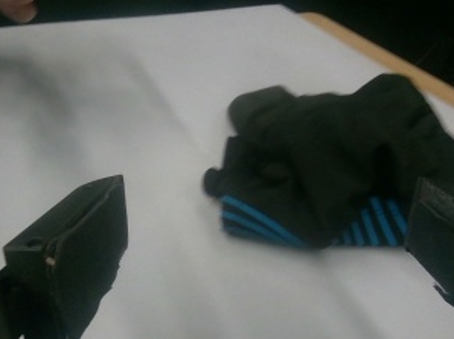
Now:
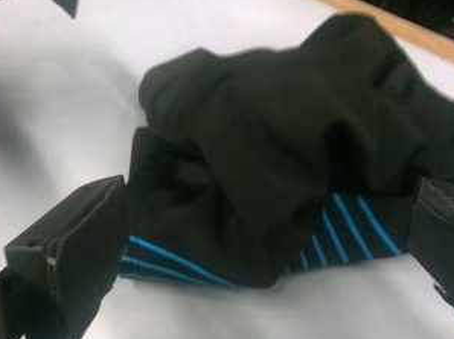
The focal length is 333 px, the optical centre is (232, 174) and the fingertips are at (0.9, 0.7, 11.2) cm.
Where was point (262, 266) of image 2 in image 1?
[325, 230]
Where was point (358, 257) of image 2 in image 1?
[385, 243]
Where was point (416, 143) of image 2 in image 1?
[433, 166]
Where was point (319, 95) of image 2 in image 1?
[369, 127]
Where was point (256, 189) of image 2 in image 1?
[325, 181]
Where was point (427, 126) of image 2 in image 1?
[442, 158]
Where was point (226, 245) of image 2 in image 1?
[300, 216]
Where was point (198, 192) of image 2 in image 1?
[280, 181]
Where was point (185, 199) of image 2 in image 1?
[271, 185]
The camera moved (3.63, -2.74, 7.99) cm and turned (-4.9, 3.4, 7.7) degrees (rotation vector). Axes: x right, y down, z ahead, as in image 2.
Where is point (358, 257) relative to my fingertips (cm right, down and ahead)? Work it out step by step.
In image 1: (385, 243)
Lens distortion: small
With the camera's turn undone = (385, 243) rotated by (4.9, -3.4, -7.7) degrees = (366, 194)
Shift in y = 194 - 257 = -63 px
Pixels from centre = 194 - 174 = 20 px
Depth = (focal length * move down - pixels from centre * move ahead) / shift = (333 * (-2.74) - 20 * 7.99) / (-63) = (-912.42 - 159.8) / (-63) = -1072.22 / (-63) = 17.0 cm
Right of the camera = (x - centre x) * depth / focal length = (358 - 232) * 17.0 / 333 = 6.4 cm
Down from the camera = (y - centre y) * depth / focal length = (257 - 174) * 17.0 / 333 = 4.2 cm
Offset = (right, down, depth) - fingertips = (6.4, 4.2, 17.0) - (0.9, 0.7, 11.2) = (5.5, 3.5, 5.8) cm
Between the fingers? no
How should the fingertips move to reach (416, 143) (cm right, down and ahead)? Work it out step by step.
In image 1: (433, 166)
Lens distortion: small
With the camera's turn undone = (433, 166) rotated by (4.9, -3.4, -7.7) degrees = (404, 113)
Shift in y = 113 - 143 = -30 px
Pixels from centre = 113 - 174 = -61 px
Depth = (focal length * move down - pixels from centre * move ahead) / shift = (333 * (-2.74) - (-61) * 7.99) / (-30) = (-912.42 - (-487.39)) / (-30) = -425.03 / (-30) = 14.2 cm
Right of the camera = (x - centre x) * depth / focal length = (416 - 232) * 14.2 / 333 = 7.8 cm
Down from the camera = (y - centre y) * depth / focal length = (143 - 174) * 14.2 / 333 = -1.3 cm
Offset = (right, down, depth) - fingertips = (7.8, -1.3, 14.2) - (0.9, 0.7, 11.2) = (6.9, -2.0, 3.0) cm
Between the fingers? no
